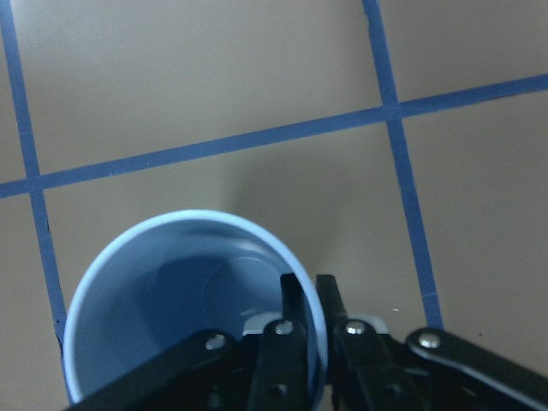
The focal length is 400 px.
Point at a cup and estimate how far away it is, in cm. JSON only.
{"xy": [135, 307], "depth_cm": 17.5}
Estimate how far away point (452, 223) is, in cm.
25.0
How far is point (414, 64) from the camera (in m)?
0.251
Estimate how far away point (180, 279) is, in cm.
19.9
